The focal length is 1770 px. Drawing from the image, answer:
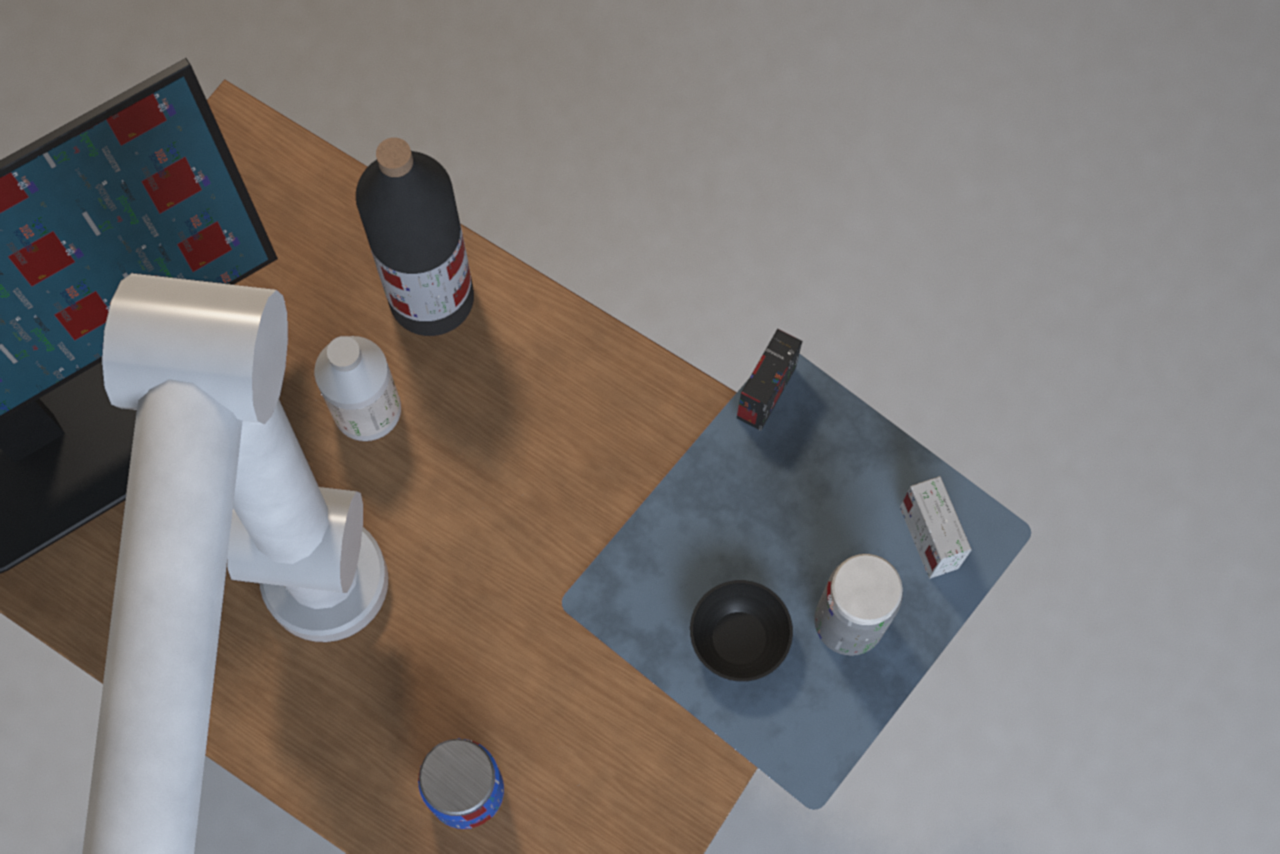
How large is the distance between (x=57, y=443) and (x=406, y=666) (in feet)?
1.364

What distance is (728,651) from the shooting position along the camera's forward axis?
1684 mm

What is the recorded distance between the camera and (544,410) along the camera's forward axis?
1.768m

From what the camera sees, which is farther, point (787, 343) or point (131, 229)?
point (787, 343)

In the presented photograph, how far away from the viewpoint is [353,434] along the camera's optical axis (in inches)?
68.57

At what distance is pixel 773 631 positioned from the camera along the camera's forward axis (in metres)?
1.684

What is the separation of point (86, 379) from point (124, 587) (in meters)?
0.690

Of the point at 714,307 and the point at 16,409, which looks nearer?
the point at 16,409

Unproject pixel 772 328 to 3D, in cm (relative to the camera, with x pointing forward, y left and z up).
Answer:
(269.8, -20.3, 15.1)

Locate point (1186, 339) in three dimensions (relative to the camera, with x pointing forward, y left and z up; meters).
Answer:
(2.697, -0.835, 0.134)

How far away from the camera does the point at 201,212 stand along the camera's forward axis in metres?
1.532

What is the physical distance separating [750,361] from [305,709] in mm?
1179

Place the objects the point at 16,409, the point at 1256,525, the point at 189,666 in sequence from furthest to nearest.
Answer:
the point at 1256,525 → the point at 16,409 → the point at 189,666

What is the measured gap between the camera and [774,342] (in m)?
1.710

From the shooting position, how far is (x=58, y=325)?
1549 mm

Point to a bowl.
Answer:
(741,630)

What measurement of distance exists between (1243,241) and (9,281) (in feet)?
6.442

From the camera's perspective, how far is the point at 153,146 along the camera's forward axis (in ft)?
4.616
